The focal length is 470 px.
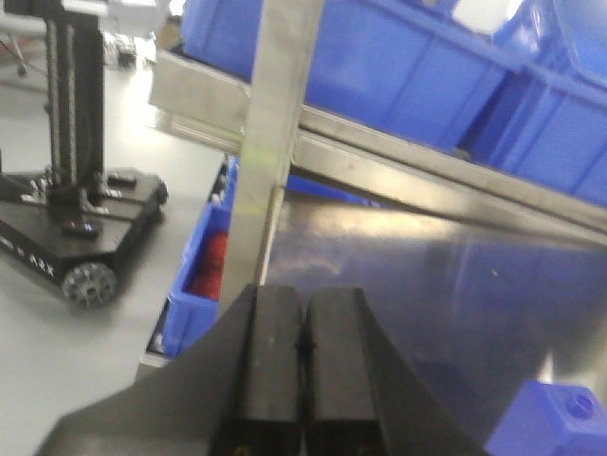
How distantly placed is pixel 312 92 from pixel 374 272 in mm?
293

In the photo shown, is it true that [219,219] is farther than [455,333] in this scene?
Yes

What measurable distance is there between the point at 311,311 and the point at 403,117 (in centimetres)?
62.1

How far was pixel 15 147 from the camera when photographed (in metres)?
1.812

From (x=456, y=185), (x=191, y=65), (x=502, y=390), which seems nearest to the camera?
(x=502, y=390)

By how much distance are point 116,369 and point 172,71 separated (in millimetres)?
783

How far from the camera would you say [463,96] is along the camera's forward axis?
678 millimetres

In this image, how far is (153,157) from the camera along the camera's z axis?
6.641ft

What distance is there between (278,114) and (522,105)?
0.352 metres

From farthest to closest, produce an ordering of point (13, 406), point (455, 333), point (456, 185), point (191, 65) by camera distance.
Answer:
point (13, 406), point (456, 185), point (191, 65), point (455, 333)

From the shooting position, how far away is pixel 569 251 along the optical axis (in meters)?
0.630

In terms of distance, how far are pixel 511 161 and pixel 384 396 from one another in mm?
673

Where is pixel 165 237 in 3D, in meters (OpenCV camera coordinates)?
(-0.419, 0.100, 1.545)

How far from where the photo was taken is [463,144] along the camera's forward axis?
2.478 ft

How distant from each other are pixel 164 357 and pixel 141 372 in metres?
0.072

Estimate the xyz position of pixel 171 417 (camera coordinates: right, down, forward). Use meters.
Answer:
(-0.016, 0.028, 0.063)

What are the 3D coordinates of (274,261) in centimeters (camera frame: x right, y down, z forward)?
(-1.8, 5.2, 44.8)

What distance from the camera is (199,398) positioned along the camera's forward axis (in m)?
0.069

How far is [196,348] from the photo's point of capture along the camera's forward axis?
3.39 inches

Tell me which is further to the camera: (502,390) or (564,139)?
(564,139)

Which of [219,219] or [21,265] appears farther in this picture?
[21,265]

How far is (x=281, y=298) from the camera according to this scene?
0.112 metres

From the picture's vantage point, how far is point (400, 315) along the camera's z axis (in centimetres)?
41.7
